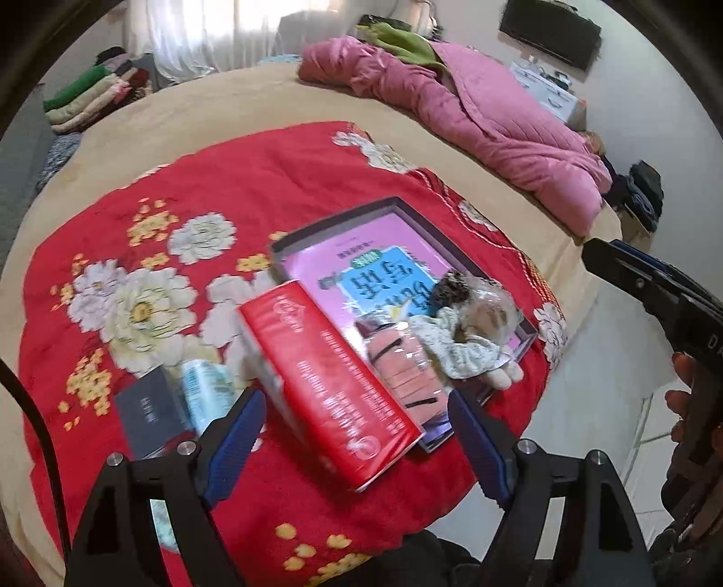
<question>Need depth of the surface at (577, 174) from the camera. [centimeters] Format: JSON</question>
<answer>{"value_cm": 45.1}</answer>
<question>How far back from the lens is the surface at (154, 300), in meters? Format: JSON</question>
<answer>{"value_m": 0.301}</answer>
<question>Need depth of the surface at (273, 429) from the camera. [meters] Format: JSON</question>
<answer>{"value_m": 0.258}</answer>
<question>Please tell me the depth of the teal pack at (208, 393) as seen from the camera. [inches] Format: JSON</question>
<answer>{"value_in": 8.8}</answer>
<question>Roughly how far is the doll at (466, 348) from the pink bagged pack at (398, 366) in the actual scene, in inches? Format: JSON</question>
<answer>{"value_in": 2.9}</answer>
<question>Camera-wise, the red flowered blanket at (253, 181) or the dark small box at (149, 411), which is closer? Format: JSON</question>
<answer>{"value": "dark small box"}</answer>
